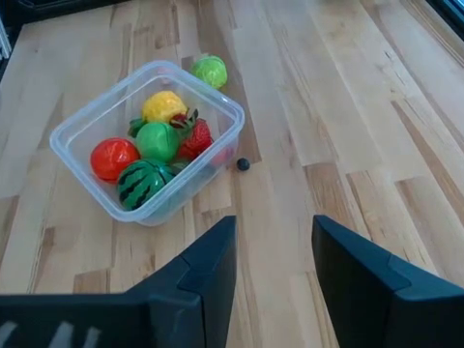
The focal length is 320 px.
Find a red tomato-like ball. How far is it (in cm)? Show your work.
Pixel: (114, 154)
Opposite edges: (96, 174), (128, 141)
Size in pixels = sqrt((128 - 96)**2 + (174 - 141)**2) = 46 px
Physical size ~ 5.2 cm
Distance = focal length * physical size / size in pixels = 320 * 5.2 / 46 = 36.2 cm
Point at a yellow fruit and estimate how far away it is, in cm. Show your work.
Pixel: (163, 105)
Opposite edges: (142, 118), (179, 98)
Size in pixels = sqrt((179 - 142)**2 + (118 - 98)**2) = 42 px
Physical size ~ 5.3 cm
Distance = focal length * physical size / size in pixels = 320 * 5.3 / 42 = 40.4 cm
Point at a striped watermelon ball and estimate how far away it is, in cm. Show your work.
Pixel: (144, 177)
Opposite edges: (119, 199), (162, 162)
Size in pixels = sqrt((162 - 119)**2 + (199 - 162)**2) = 57 px
Physical size ~ 5.8 cm
Distance = focal length * physical size / size in pixels = 320 * 5.8 / 57 = 32.6 cm
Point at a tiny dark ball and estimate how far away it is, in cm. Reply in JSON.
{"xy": [244, 164], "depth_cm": 37.8}
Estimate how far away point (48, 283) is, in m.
0.332
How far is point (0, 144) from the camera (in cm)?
45.8
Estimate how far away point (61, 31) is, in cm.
61.6
